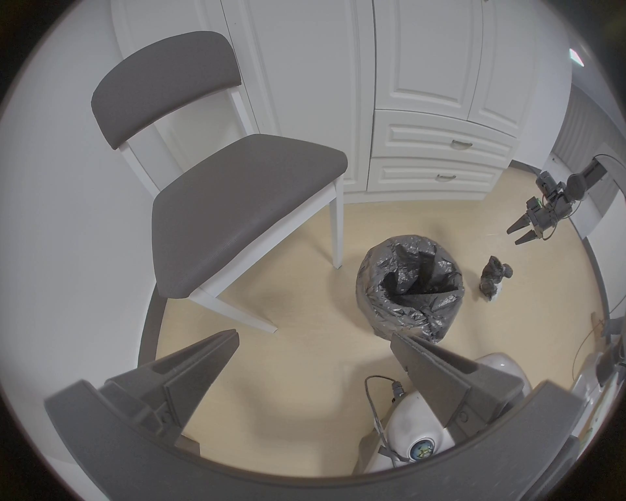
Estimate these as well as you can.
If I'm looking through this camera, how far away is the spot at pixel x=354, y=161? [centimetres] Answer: 61.7
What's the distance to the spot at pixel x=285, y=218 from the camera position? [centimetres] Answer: 28.2
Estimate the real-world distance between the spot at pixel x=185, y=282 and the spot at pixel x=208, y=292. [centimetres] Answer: 6.9
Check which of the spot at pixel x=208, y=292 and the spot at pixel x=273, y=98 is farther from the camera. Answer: spot at pixel x=273, y=98
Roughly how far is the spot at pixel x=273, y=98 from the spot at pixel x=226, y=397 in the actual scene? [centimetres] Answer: 100.0
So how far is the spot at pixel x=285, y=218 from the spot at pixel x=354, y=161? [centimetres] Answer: 50.1
